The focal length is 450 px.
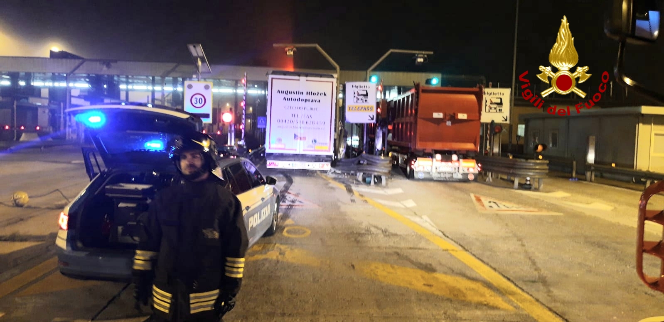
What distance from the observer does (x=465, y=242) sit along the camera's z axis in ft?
23.7

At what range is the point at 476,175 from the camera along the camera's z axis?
650 inches

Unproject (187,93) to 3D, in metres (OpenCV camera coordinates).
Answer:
(-3.79, -1.77, 11.69)

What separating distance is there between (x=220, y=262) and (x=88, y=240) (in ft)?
8.30

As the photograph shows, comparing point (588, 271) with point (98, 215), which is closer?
point (98, 215)

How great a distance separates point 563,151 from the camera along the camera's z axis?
22.7m

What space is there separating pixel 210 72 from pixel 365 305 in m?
22.9

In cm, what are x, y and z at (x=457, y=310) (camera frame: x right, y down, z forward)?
(127, 151, 453)

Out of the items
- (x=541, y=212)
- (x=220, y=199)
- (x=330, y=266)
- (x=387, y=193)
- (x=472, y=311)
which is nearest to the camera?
(x=220, y=199)

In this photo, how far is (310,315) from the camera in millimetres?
4324

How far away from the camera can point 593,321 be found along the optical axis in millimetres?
4336

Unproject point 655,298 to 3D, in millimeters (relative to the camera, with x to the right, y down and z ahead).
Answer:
(3611, 1536, 4984)

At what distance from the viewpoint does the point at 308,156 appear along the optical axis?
1409cm

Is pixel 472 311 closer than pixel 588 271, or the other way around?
pixel 472 311

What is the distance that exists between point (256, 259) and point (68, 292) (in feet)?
7.16

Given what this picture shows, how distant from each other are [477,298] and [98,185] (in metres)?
4.21

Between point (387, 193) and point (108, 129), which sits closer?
point (108, 129)

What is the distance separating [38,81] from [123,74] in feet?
42.4

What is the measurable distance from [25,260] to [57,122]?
40.5 meters

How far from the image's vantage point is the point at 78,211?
4438 mm

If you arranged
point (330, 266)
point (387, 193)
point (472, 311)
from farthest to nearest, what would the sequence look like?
1. point (387, 193)
2. point (330, 266)
3. point (472, 311)

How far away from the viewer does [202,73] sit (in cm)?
2680

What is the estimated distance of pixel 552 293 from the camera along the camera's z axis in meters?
5.10
